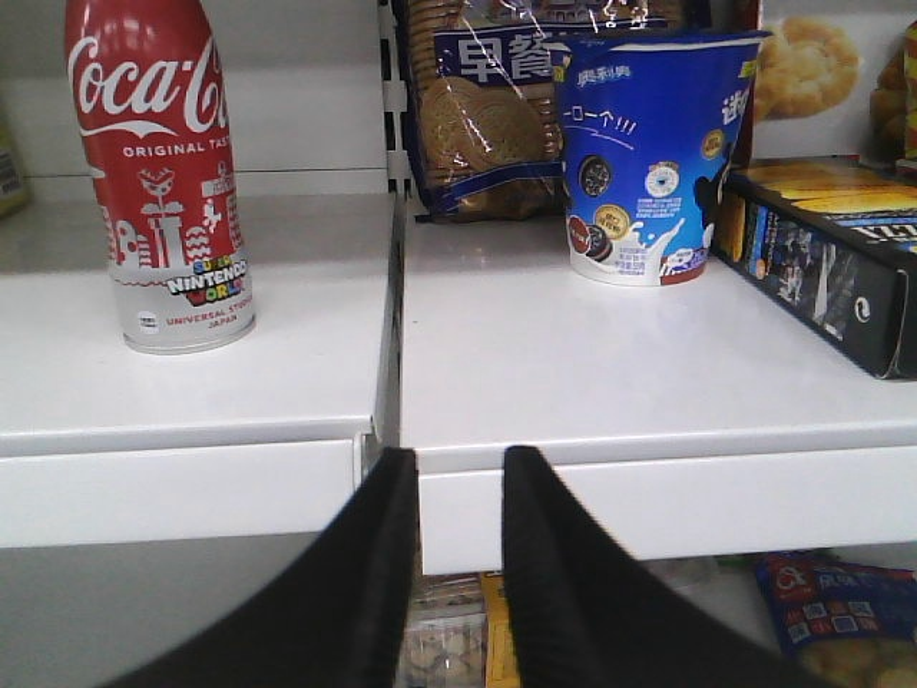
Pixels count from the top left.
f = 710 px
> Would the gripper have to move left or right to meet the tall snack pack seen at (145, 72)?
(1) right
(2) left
2
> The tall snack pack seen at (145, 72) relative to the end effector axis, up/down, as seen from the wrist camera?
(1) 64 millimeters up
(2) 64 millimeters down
1
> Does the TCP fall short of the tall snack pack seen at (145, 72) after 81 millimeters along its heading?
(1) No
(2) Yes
2
